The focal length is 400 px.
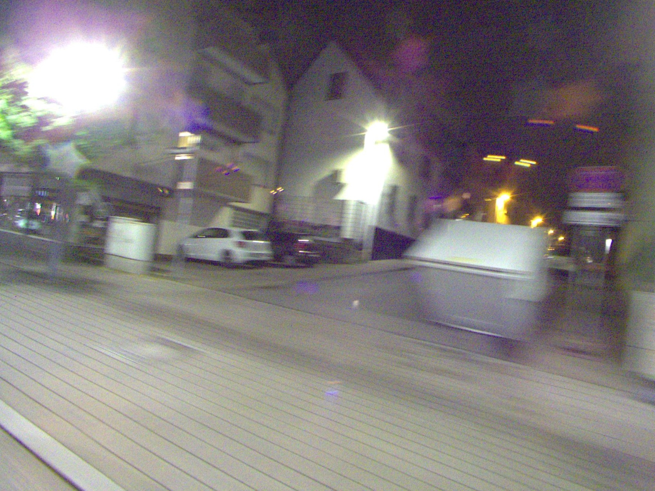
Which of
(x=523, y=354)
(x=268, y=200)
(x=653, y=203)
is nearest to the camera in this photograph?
(x=523, y=354)

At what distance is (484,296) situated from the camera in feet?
22.4

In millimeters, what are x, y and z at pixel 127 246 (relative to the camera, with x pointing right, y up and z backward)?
(-5478, -50, -11543)

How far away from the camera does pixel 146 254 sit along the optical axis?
11.3m

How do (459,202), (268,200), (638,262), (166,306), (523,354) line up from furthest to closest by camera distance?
(459,202) → (268,200) → (638,262) → (166,306) → (523,354)

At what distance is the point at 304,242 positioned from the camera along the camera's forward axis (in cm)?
1679

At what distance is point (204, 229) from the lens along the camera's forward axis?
50.9 ft

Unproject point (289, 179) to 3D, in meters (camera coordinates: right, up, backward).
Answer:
(-2.13, 3.58, -23.25)

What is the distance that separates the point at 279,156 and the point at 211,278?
11.8m

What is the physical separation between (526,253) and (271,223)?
55.4ft

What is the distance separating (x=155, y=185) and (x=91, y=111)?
645cm

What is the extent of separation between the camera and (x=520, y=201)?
53.5 m

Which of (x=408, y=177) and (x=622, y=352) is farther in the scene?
(x=408, y=177)

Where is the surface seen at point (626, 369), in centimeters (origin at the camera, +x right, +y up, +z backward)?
(467, -186, -594)

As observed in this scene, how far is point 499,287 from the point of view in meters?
6.50

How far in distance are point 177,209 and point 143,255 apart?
22.8ft

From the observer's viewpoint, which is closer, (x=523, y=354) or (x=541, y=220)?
(x=523, y=354)

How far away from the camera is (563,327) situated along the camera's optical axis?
27.8ft

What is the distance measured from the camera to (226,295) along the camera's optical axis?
9.48 metres

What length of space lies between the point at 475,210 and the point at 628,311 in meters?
24.6

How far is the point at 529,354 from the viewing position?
6.36m

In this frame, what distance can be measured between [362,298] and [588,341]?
5.01 m

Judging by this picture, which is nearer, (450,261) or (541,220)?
(450,261)
